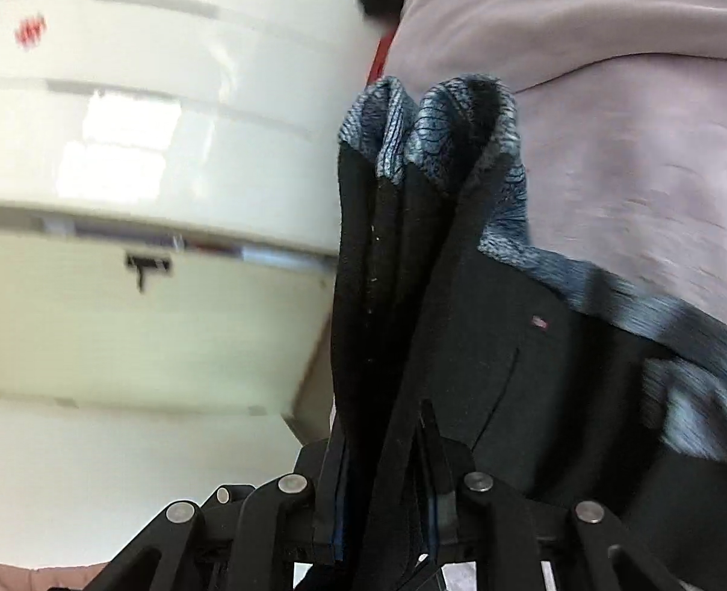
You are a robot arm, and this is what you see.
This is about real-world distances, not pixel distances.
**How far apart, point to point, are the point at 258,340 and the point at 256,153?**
0.94m.

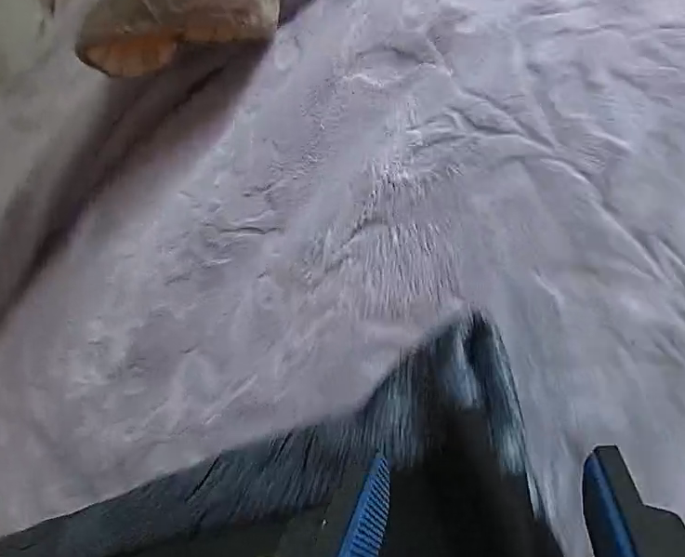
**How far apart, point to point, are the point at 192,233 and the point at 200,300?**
0.05m.

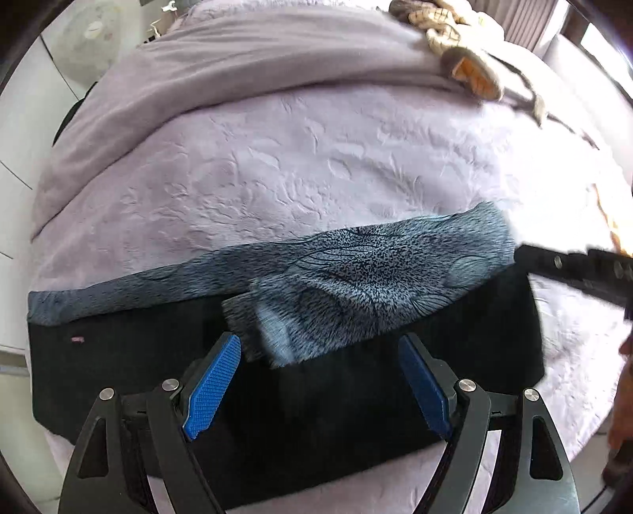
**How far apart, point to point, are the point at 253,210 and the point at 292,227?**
0.03m.

